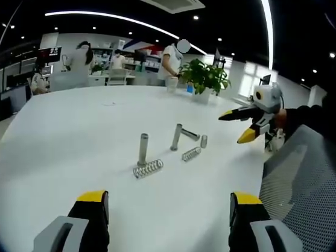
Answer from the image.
(1) How far does the point at (253, 79) lie from the point of view of this shot (centimetres)? Roughly is fine.
Solution: 397 cm
(2) At what distance from the camera does the point at (128, 179) appear (centimetres)? Roughly is fine.
Solution: 17 cm
(3) camera to the point at (159, 204) distance pls
(Unit: centimetres) Roughly is fine.
Solution: 14 cm
(4) which is deeper the point at (188, 228) or the point at (268, 138)
Solution: the point at (268, 138)
(5) Which of these is closer to the viewer: the point at (153, 182) or the point at (229, 232)?
Solution: the point at (229, 232)
